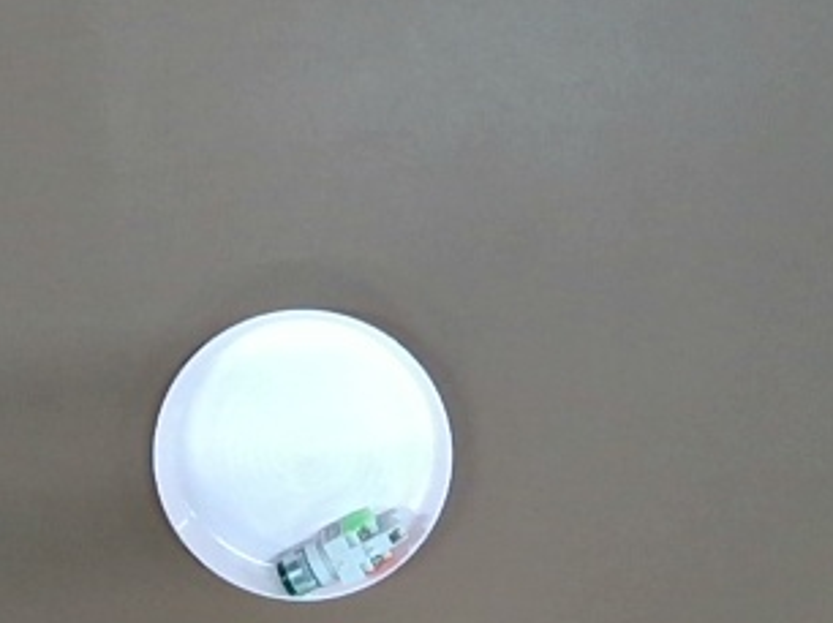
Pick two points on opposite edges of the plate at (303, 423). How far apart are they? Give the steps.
Actual size ~ 18.4 cm
Edge pixels: (153, 455), (450, 455)
Size in the image = 450 - 153 = 297 px
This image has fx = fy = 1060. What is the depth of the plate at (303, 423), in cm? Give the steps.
Distance from the camera = focal length * actual size / size in the image = 1060 * 18.4 / 297 = 65.7 cm
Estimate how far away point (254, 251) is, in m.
0.652
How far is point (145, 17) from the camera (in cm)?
63.3
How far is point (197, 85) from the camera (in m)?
0.638
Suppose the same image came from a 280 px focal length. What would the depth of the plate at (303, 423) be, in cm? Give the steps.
Distance from the camera = focal length * actual size / size in the image = 280 * 18.4 / 297 = 17.3 cm
